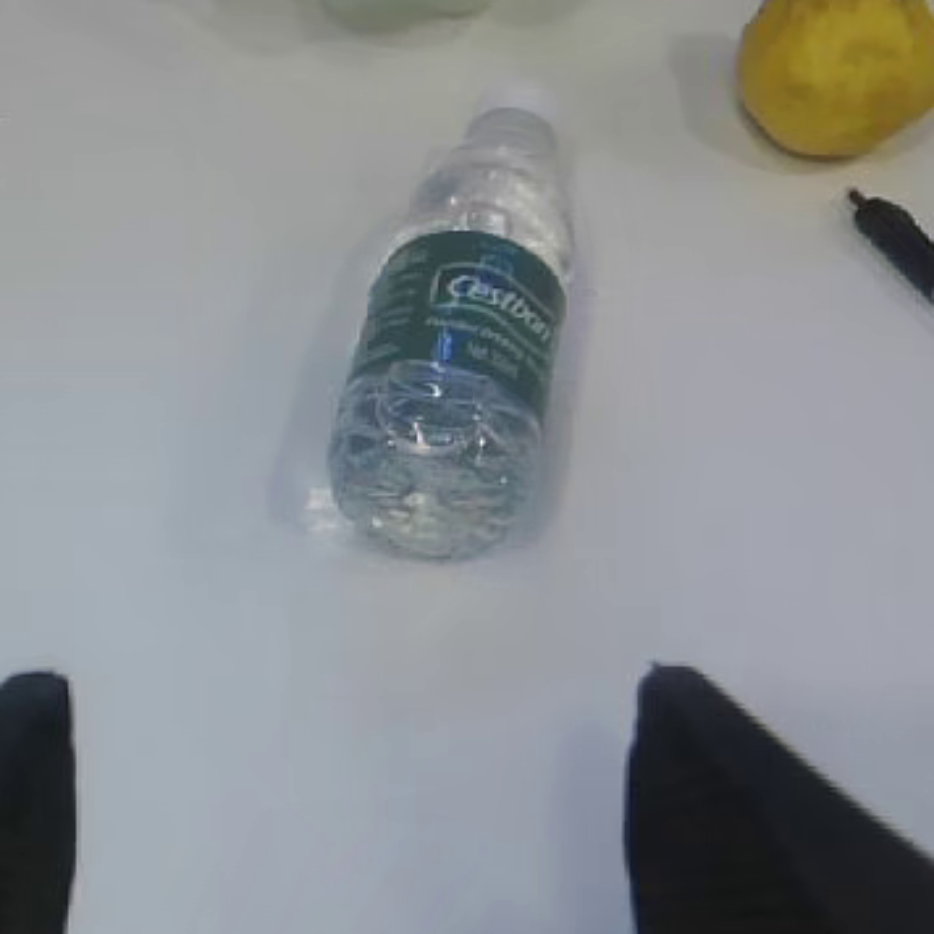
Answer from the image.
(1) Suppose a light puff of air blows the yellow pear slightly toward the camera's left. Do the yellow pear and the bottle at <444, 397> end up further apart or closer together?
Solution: Closer together.
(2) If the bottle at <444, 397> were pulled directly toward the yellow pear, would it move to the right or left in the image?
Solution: Right.
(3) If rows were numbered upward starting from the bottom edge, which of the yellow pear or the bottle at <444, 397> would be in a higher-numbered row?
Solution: The yellow pear.
